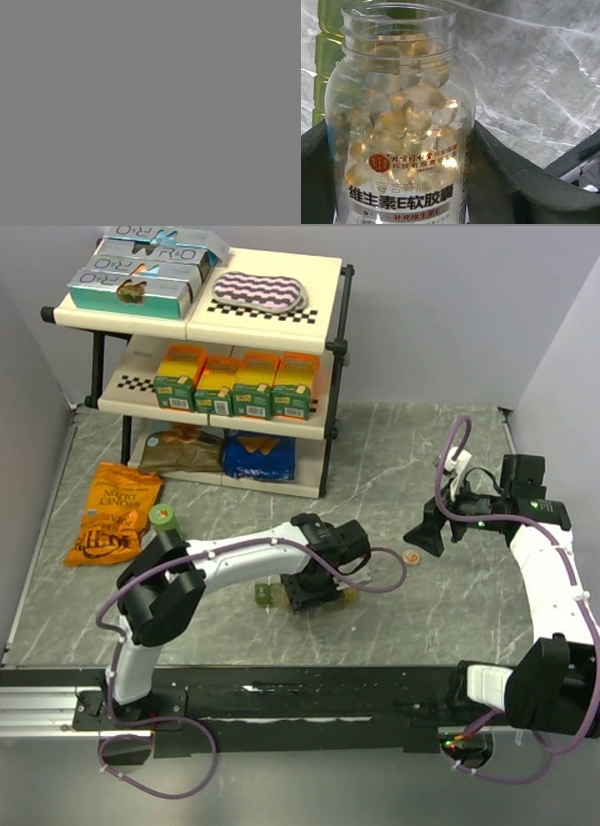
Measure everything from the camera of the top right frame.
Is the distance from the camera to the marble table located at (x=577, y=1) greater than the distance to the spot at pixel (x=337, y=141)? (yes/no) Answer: Yes.
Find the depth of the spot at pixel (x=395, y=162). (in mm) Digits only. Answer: 101
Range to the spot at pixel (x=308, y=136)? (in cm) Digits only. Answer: 11
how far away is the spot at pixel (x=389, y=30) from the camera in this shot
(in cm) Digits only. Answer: 10
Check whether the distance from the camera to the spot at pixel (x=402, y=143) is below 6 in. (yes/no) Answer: Yes.
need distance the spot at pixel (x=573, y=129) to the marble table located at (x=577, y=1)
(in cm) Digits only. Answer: 9
